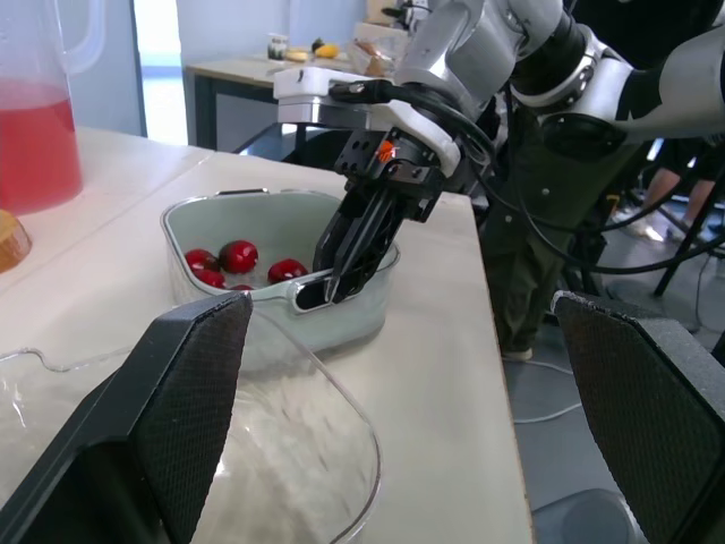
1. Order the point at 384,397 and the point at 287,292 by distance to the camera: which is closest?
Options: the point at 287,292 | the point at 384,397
the point at 287,292
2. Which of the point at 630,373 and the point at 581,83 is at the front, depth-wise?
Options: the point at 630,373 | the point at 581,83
the point at 630,373
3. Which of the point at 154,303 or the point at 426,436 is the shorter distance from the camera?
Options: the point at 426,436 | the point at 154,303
the point at 426,436
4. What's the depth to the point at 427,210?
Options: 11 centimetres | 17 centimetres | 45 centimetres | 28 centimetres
28 centimetres
